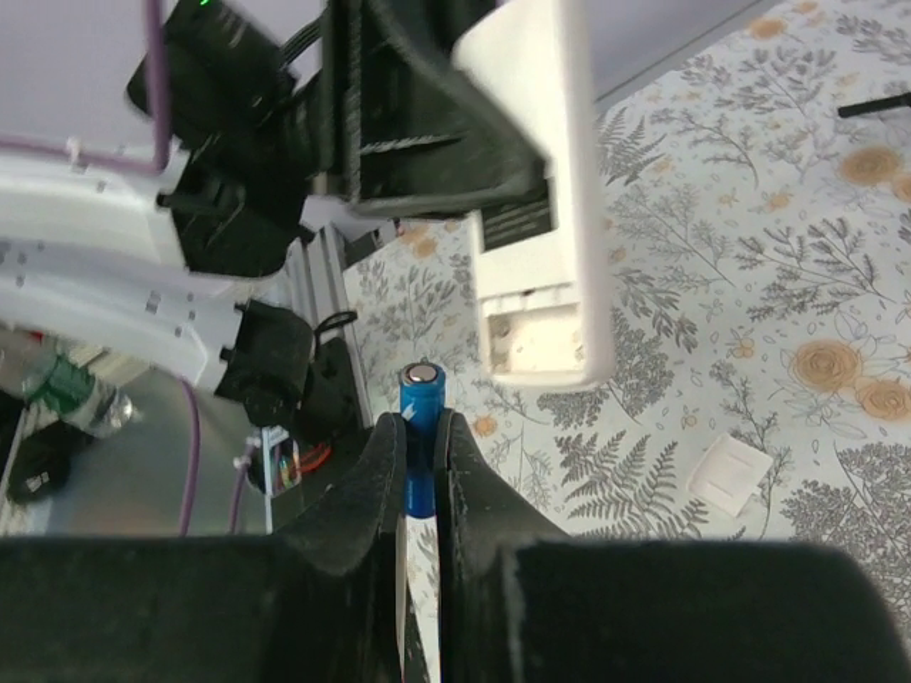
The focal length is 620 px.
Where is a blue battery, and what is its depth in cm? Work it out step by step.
Pixel: (423, 377)
Endpoints: (422, 362), (422, 518)
Apparent span = 518 - 362 = 156 px
True span ~ 3.5 cm
Distance = focal length * true span / apparent span = 620 * 3.5 / 156 = 13.9 cm
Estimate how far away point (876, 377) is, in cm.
39.0
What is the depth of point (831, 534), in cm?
35.6
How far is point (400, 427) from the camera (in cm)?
13.0
